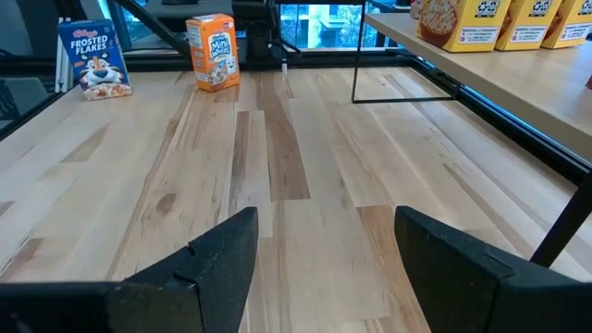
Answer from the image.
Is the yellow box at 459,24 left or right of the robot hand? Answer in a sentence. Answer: In the photo, the yellow box at 459,24 is found to the right of the gripper.
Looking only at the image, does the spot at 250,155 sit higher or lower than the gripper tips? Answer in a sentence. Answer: The spot at 250,155 is higher in the image.
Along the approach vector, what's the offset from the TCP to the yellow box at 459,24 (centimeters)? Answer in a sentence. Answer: To be level with the yellow box at 459,24, the gripper must still advance 19.0 cm.
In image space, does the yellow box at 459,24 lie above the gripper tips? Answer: Yes.
